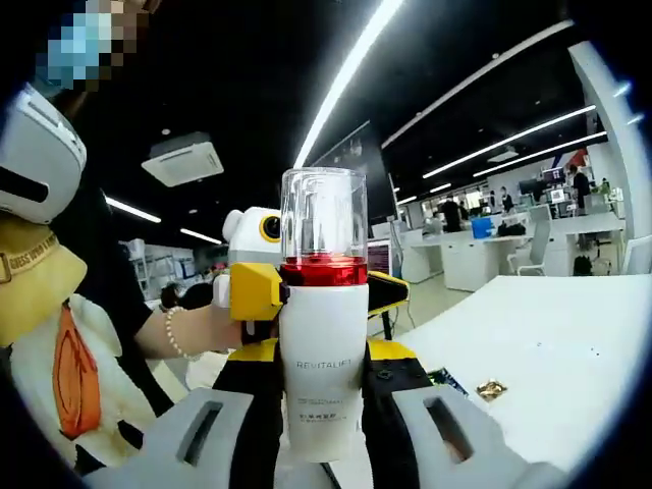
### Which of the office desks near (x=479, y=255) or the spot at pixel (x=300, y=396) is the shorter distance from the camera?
The spot at pixel (x=300, y=396).

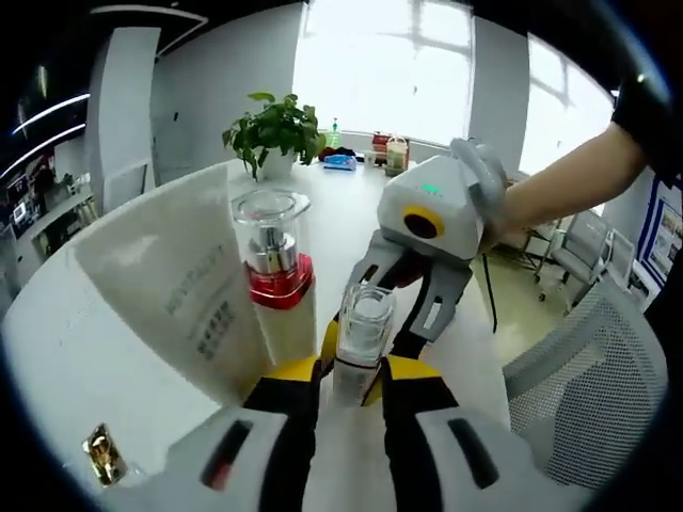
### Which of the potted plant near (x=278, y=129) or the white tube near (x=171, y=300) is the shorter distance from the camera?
The white tube.

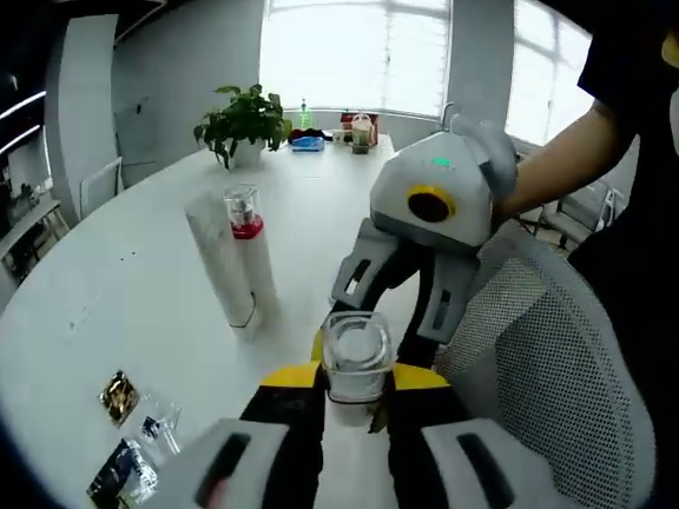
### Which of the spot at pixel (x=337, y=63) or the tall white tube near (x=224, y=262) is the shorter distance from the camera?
The tall white tube near (x=224, y=262).

